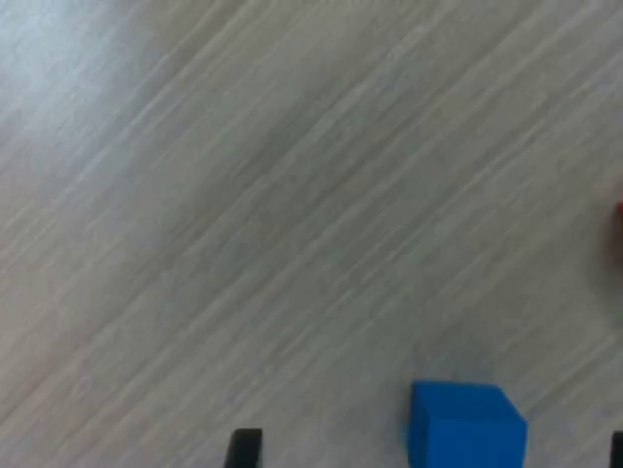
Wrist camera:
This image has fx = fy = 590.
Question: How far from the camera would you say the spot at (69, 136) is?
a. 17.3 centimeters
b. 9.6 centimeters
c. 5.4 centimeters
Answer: a. 17.3 centimeters

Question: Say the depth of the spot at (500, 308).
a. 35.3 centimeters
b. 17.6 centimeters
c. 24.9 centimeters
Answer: b. 17.6 centimeters

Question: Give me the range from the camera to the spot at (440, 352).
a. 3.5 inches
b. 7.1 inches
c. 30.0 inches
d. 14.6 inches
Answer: b. 7.1 inches

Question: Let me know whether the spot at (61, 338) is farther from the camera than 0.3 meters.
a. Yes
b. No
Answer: b. No

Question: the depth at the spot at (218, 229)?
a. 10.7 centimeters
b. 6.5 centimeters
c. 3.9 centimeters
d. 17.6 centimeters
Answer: d. 17.6 centimeters

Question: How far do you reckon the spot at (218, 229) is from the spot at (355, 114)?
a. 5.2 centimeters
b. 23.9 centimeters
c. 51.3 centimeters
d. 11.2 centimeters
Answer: a. 5.2 centimeters

